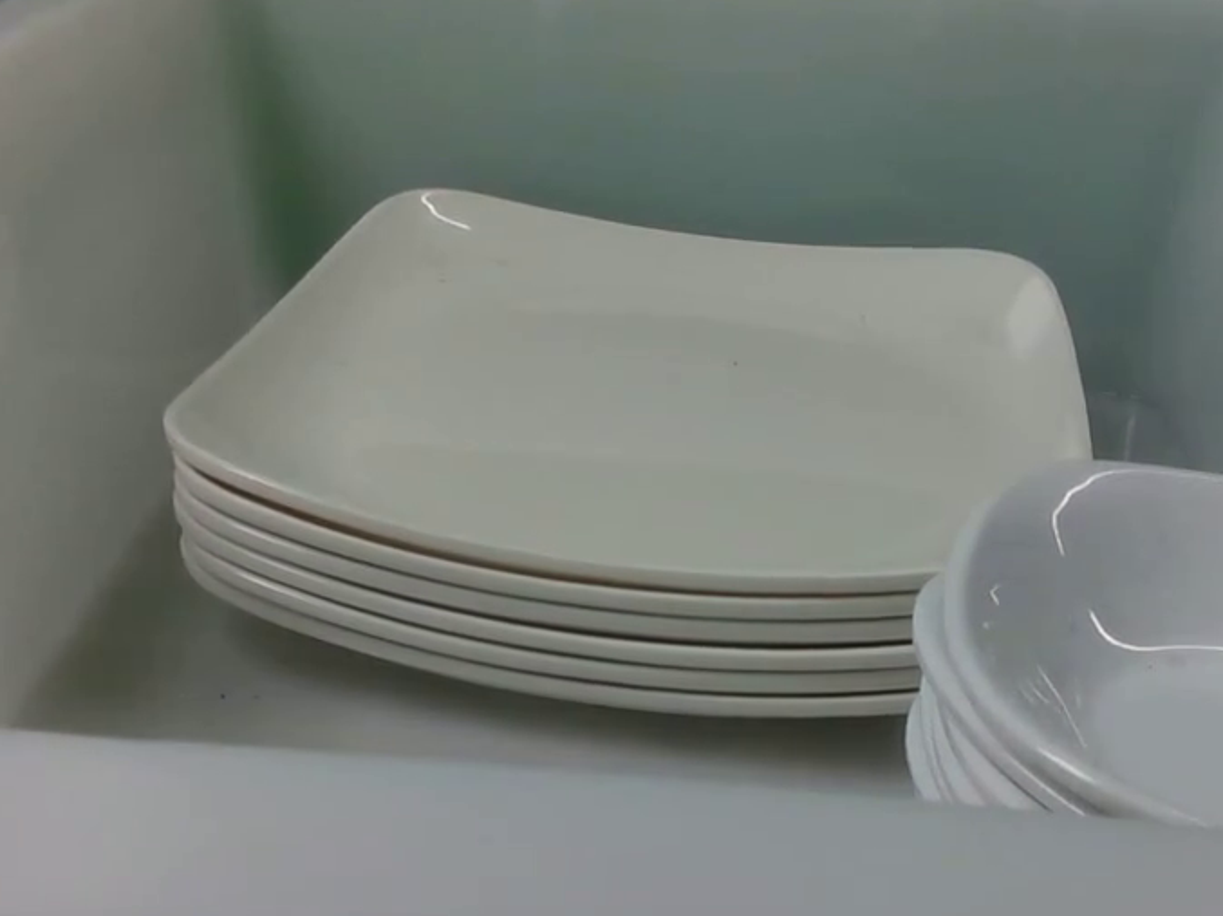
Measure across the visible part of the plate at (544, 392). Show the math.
Real size: about 24.4 cm
Edge pixels: (230, 353), (1090, 450)
Size in the image = sqrt((1090 - 230)^2 + (450 - 353)^2) = 865 px
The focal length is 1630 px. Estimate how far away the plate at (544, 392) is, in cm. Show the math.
Distance = focal length * real size / size in the image = 1630 * 24.4 / 865 = 46.0 cm
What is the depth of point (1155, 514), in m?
0.310
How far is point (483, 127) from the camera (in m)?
0.586
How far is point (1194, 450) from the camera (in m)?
0.556
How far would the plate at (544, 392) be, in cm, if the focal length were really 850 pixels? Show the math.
Distance = focal length * real size / size in the image = 850 * 24.4 / 865 = 24.0 cm
